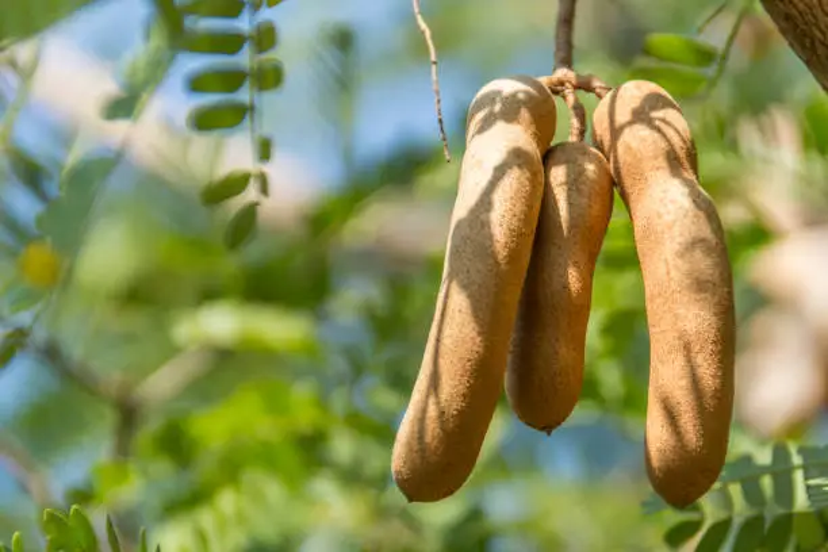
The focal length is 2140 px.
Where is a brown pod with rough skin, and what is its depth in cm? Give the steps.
Position in the image: (478, 288)
Opposite edges: (429, 499), (526, 77)
Apparent size = sqrt((526 - 429)^2 + (499 - 77)^2) = 433 px
Actual size ≈ 11.8 cm
Depth = focal length * actual size / apparent size = 2140 * 11.8 / 433 = 58.3 cm
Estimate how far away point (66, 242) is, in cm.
77.3
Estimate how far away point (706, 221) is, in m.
0.593
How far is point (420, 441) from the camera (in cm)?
57.9
